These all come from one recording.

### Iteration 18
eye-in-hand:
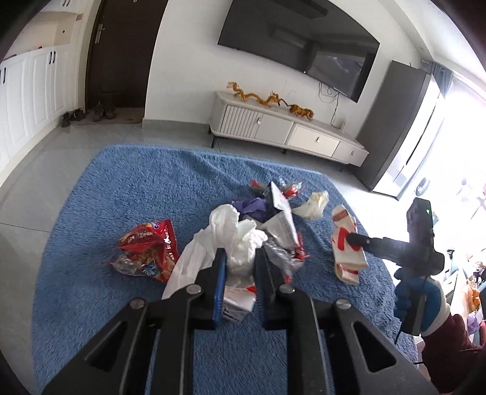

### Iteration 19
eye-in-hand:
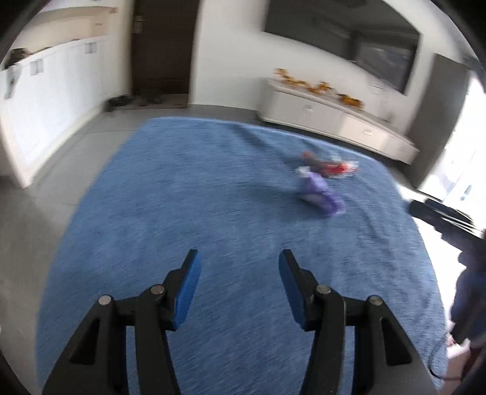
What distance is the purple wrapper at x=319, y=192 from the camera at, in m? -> 0.232
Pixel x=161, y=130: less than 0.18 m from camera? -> Nope.
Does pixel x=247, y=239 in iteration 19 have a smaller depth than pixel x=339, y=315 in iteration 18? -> Nope.
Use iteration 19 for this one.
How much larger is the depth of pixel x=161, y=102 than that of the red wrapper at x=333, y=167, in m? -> 1.328
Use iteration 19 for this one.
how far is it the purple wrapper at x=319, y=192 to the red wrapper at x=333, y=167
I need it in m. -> 0.094
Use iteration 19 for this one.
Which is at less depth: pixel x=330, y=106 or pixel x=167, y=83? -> pixel x=330, y=106
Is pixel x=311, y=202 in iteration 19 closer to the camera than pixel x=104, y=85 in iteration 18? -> Yep.
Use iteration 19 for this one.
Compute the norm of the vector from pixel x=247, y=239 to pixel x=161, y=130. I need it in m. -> 0.275
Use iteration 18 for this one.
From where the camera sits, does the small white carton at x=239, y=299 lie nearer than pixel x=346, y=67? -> Yep.
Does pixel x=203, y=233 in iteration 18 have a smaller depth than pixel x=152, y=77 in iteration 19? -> Yep.
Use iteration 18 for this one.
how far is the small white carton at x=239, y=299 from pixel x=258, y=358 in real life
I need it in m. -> 0.079
